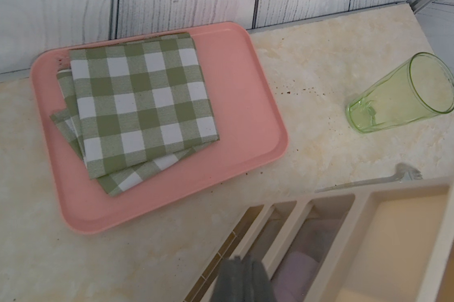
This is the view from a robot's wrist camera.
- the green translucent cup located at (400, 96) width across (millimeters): 71
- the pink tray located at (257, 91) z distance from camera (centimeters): 43
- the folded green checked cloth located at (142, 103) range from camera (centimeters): 35
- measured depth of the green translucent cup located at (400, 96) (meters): 0.36
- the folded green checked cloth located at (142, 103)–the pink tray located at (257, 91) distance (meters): 0.17
